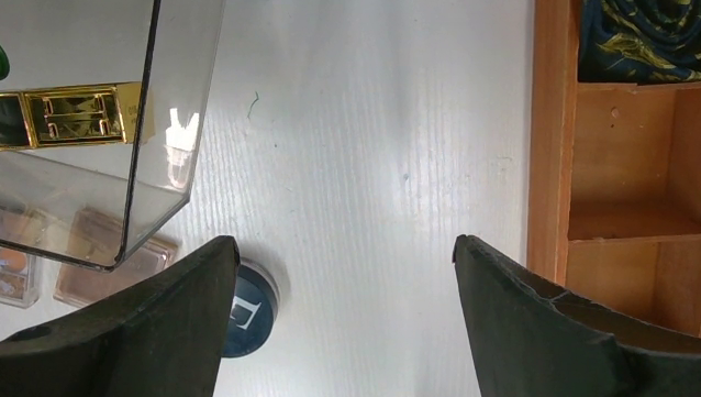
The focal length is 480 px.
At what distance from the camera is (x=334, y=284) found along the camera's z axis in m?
0.33

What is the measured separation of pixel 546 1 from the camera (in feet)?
0.83

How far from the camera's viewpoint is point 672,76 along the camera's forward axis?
0.23 metres

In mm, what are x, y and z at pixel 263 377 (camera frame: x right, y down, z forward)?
(-64, 132, 352)

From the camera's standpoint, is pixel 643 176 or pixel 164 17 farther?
pixel 643 176

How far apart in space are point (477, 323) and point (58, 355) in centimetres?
9.6

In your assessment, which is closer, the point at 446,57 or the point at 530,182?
the point at 446,57

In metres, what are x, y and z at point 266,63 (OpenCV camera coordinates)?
(-0.050, -0.081, 0.284)

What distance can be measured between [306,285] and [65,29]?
0.22 m

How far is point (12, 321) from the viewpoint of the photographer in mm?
340

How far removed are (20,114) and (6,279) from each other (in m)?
0.20

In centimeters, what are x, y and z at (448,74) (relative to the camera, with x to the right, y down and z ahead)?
(5.9, -7.5, 28.4)

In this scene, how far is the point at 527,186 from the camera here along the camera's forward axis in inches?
11.98

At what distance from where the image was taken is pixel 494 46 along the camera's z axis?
279 millimetres

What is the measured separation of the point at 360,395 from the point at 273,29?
0.26 metres

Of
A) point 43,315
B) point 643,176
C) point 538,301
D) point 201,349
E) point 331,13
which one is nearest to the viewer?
point 538,301

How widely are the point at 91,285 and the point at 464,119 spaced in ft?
0.89

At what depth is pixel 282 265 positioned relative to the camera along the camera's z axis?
1.062 feet

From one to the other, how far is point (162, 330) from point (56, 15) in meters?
0.27

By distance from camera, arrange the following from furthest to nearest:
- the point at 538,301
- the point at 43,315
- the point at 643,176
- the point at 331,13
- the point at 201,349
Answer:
the point at 43,315, the point at 643,176, the point at 331,13, the point at 201,349, the point at 538,301

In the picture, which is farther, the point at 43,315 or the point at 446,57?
the point at 43,315

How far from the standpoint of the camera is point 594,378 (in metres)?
0.07

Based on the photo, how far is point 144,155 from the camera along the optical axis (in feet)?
0.48
